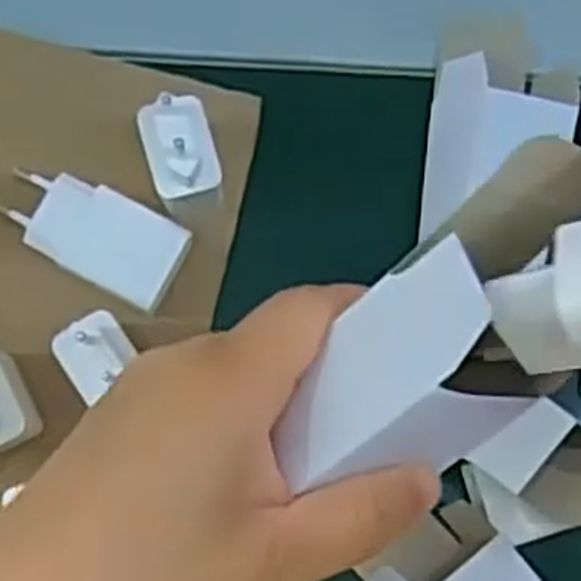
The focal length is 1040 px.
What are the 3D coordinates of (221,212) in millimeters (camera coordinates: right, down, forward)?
(-30, -34, 469)

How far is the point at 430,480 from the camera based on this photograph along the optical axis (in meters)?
0.26

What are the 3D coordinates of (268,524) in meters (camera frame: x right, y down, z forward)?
(-0.005, 0.055, 0.241)

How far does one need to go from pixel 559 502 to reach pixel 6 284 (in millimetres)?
258

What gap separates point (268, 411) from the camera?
243mm

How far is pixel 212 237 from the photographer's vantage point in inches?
18.48

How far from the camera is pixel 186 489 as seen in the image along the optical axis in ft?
0.76

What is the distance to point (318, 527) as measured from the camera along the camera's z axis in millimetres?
243

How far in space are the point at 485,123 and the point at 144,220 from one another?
156 mm

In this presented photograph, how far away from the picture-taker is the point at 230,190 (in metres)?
0.47

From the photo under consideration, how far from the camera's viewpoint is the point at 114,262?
1.444ft

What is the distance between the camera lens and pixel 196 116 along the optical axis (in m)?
0.42

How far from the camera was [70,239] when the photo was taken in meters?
0.44

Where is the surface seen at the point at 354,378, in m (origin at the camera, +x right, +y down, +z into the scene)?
(0.015, 0.021, 0.243)
